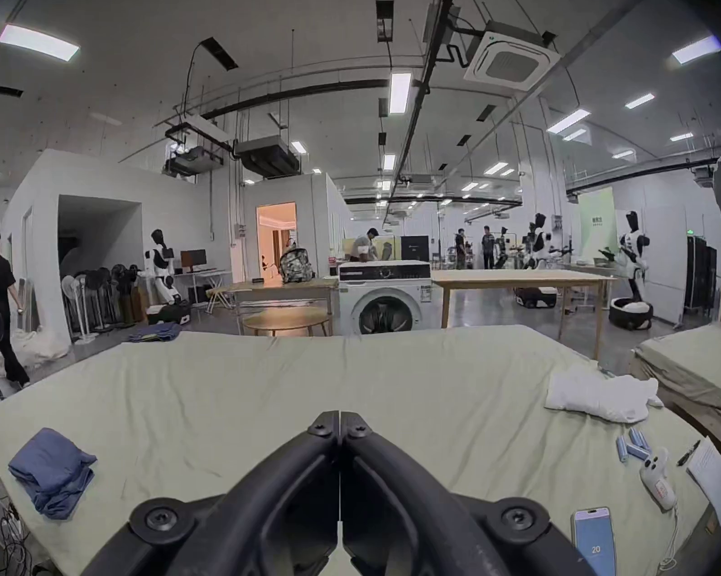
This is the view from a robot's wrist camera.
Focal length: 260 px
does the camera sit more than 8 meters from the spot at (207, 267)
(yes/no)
no

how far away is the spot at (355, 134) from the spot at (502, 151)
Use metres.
4.90

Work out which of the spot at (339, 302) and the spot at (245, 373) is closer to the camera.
spot at (245, 373)

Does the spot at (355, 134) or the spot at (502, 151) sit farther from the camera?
spot at (355, 134)

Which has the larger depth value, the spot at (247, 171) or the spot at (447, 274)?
spot at (247, 171)

